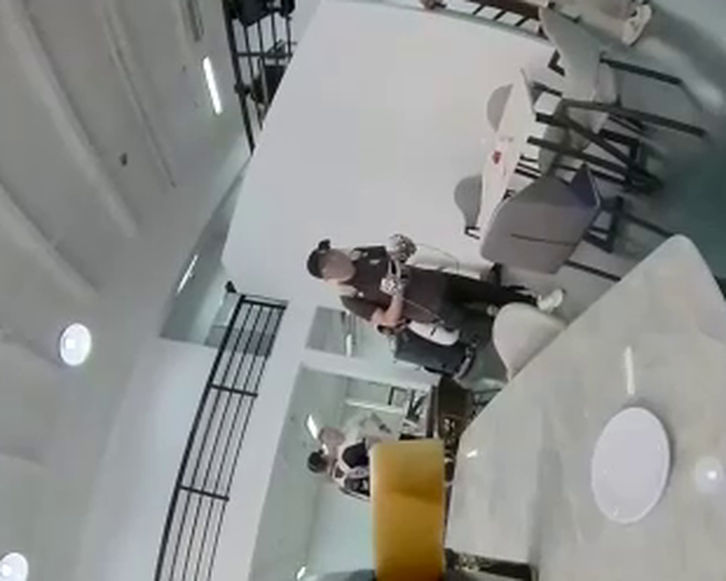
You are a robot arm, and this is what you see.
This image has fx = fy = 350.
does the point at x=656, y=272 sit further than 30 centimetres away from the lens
Yes

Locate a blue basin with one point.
Not in the image

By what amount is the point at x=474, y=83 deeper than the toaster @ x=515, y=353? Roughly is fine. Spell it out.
Not visible

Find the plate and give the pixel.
x=635, y=462

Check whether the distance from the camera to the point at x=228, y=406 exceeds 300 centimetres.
Yes

